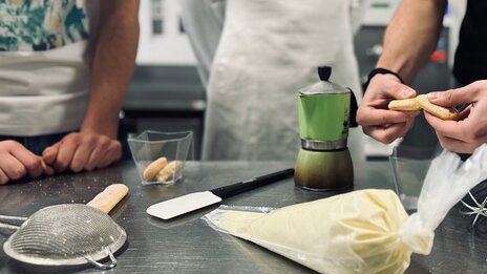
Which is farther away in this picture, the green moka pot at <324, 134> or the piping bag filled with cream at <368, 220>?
green moka pot
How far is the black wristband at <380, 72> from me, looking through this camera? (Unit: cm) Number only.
113.9
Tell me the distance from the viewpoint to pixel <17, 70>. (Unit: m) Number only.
1.177
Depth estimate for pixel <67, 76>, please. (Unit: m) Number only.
1.244
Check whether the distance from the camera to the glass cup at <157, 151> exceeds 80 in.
No.
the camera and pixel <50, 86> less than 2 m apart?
Yes.
